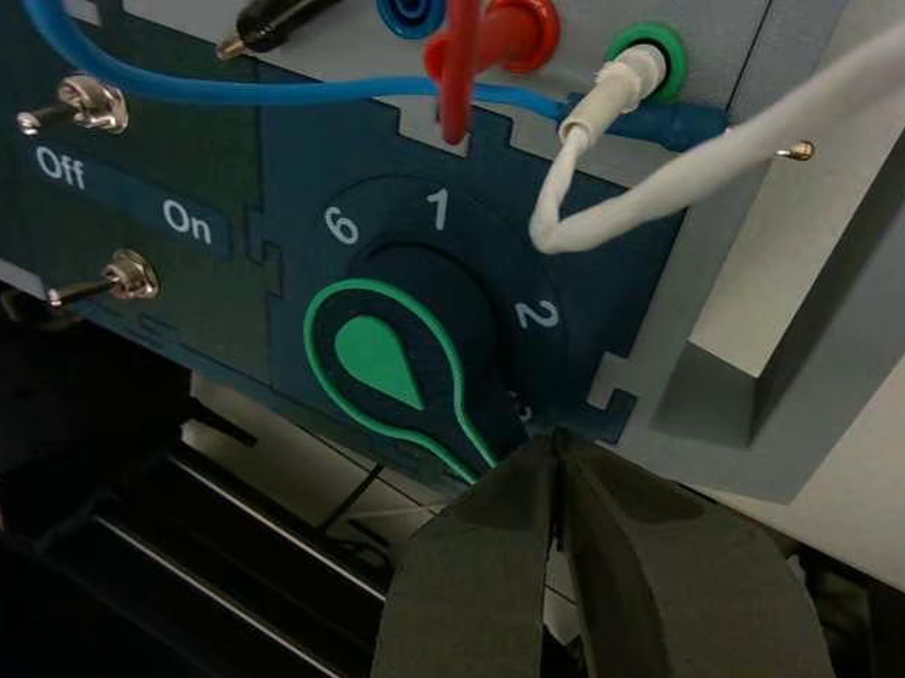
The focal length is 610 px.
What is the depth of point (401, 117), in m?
0.13
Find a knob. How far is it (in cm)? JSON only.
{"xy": [388, 367], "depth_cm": 13.4}
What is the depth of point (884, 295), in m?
0.11
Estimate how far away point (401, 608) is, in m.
0.07
